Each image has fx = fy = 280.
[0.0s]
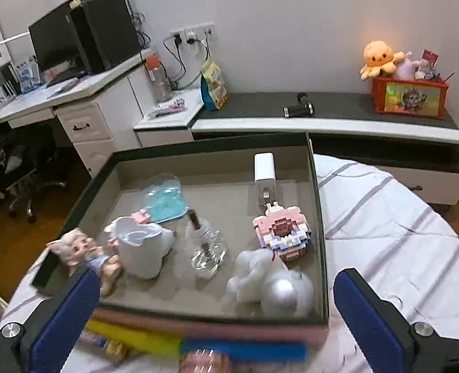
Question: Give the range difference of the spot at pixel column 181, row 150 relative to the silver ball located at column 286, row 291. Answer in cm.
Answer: 18.2 cm

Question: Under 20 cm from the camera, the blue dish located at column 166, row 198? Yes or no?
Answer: no

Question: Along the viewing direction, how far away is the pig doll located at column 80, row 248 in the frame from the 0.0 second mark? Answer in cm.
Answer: 26.8 cm

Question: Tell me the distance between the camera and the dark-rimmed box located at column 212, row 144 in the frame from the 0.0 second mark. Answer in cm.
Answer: 36.6 cm

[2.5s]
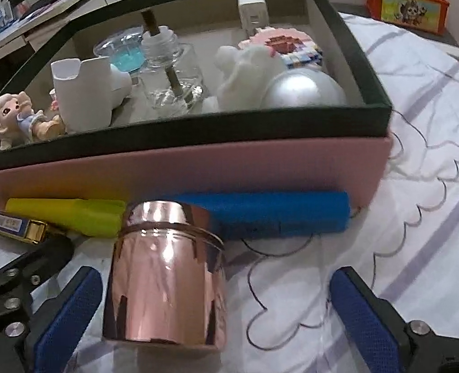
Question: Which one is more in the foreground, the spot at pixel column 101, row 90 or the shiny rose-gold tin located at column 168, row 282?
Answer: the shiny rose-gold tin located at column 168, row 282

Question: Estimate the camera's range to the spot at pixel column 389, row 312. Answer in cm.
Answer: 7.1 cm

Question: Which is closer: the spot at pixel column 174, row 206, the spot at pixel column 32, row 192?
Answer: the spot at pixel column 174, row 206

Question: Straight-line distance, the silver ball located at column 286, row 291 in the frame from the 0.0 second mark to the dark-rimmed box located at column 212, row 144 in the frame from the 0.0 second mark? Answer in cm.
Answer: 22.6 cm

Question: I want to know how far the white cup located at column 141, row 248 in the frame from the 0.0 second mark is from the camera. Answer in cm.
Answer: 25.2 cm

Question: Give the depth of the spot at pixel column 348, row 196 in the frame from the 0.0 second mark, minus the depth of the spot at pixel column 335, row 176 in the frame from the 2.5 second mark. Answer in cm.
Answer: 20.9 cm

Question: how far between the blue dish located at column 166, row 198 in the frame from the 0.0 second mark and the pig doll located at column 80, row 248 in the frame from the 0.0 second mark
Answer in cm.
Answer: 12.2 cm

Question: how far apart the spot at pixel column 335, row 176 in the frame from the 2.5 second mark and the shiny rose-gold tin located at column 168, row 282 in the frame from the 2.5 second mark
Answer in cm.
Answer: 7.5 cm

